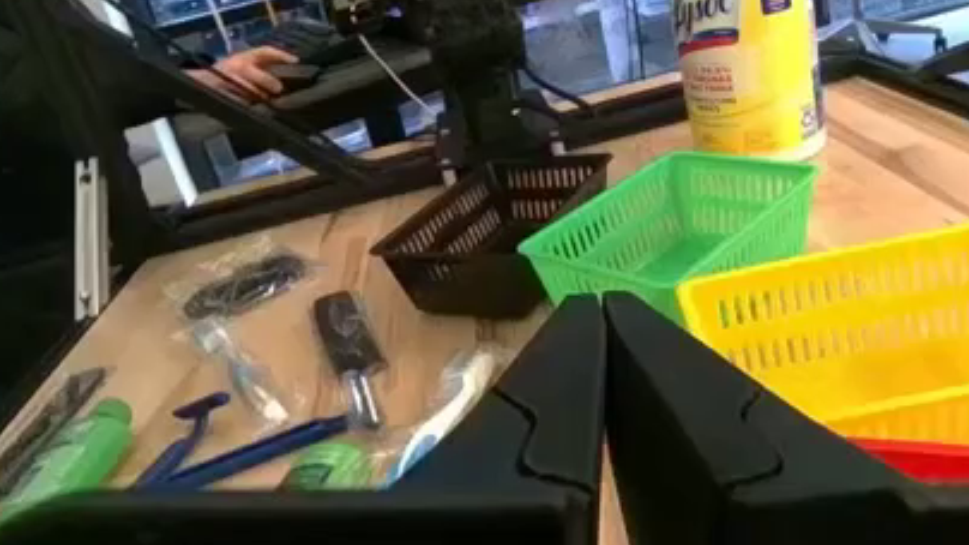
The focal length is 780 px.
The left-right offset of the green bottle @ (75, 464) with respect to the end effector is 25.0cm to the left.
The distance between the lens and the green bottle @ (75, 464) is 40.2cm.
Relative to the end effector, the black basket @ (464, 277) falls on the left.
The range from the camera to the black basket @ (464, 277) is 47.6cm.
